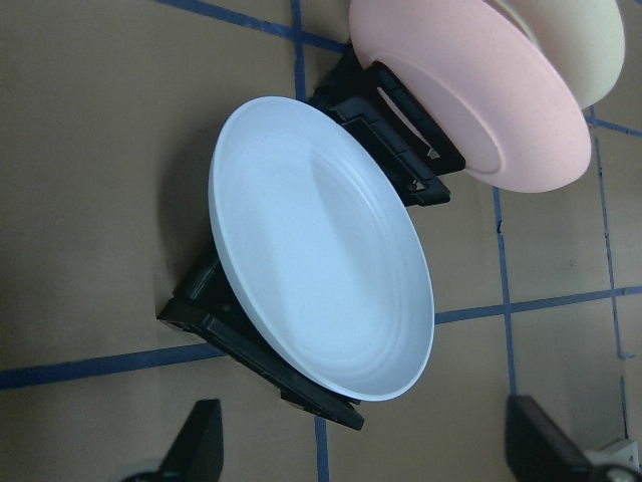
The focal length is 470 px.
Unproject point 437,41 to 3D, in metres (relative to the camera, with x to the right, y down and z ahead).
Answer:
(0.064, -0.112, 0.260)

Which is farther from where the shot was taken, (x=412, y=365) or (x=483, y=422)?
(x=483, y=422)

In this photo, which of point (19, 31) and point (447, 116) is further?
point (447, 116)

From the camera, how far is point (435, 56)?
269 mm

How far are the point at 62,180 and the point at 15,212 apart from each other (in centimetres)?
3.0

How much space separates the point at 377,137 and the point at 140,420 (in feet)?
0.78

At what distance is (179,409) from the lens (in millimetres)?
291

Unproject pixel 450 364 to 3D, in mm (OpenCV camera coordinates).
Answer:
(119, 113, 436)

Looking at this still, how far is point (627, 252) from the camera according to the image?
0.67m

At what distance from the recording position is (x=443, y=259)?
0.44m

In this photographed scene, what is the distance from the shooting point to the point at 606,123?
2.194 ft

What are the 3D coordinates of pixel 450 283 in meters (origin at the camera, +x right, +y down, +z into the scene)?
(0.122, 0.039, 0.446)

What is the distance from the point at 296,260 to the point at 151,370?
0.11 m

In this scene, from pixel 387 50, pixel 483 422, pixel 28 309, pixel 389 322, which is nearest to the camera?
pixel 28 309

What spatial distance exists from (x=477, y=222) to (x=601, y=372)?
0.29 m

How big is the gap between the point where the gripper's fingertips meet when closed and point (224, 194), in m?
0.13

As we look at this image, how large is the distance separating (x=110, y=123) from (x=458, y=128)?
22.5 centimetres

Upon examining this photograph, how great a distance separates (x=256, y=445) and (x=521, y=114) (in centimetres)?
26.9

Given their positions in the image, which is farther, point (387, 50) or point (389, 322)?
point (389, 322)

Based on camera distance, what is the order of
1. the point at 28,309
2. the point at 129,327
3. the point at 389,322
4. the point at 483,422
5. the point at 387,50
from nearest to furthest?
1. the point at 28,309
2. the point at 129,327
3. the point at 387,50
4. the point at 389,322
5. the point at 483,422

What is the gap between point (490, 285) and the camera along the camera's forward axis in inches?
18.91

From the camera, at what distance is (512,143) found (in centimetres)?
28.4

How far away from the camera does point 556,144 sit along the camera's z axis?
0.882ft

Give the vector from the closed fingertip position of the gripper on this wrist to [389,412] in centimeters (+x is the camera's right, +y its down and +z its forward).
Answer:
(4.3, 8.4, 22.8)

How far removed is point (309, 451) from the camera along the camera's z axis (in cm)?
34.2

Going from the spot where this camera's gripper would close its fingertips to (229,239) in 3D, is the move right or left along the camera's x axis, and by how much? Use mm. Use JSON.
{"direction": "left", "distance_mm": 57}

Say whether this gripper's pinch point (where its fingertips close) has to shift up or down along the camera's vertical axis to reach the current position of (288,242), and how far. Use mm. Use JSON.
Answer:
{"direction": "up", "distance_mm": 58}
